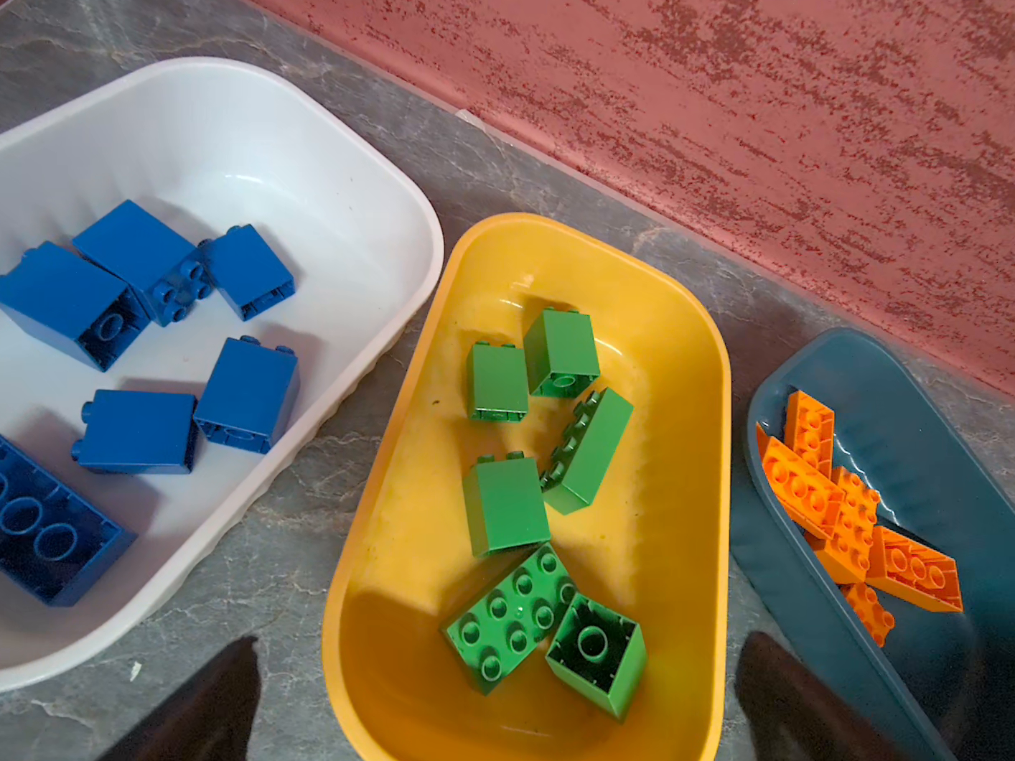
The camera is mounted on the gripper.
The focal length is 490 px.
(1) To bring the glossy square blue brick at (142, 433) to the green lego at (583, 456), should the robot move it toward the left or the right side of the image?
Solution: right
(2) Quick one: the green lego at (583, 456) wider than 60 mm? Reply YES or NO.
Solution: NO
